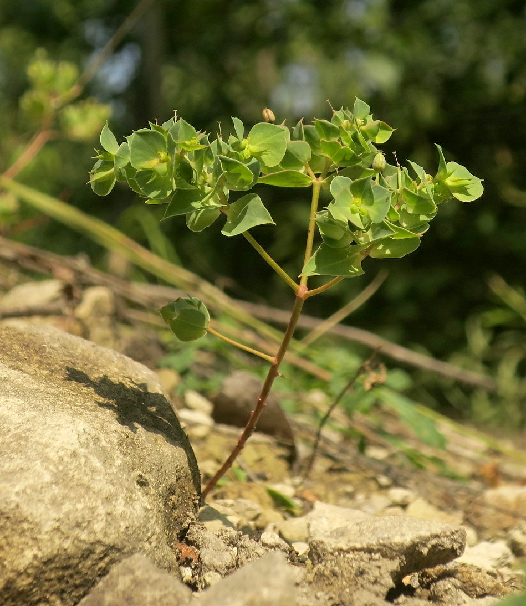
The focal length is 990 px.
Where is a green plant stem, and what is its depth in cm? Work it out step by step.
Pixel: (261, 397)
Opposite edges: (204, 497), (302, 290)
Size in the image = √((302 - 204)² + (497 - 290)²) = 229 px
Real size ≈ 6.0 cm
Distance from the camera = focal length × real size / size in the image = 990 × 6.0 / 229 = 25.9 cm
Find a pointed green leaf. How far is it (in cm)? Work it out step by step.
Pixel: (335, 262)
Opposite edges: (305, 265), (362, 258)
Size in the image = √((362 - 305)² + (265 - 258)²) = 57 px
Real size ≈ 1.4 cm
Distance from the camera = focal length × real size / size in the image = 990 × 1.4 / 57 = 24.3 cm
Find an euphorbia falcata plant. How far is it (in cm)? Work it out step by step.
Pixel: (290, 162)
Opposite edges: (93, 189), (475, 199)
Size in the image = √((475 - 93)² + (199 - 189)²) = 382 px
Real size ≈ 9.3 cm
Distance from the camera = focal length × real size / size in the image = 990 × 9.3 / 382 = 24.1 cm
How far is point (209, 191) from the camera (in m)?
0.240
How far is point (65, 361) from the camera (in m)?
0.277
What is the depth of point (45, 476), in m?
0.228
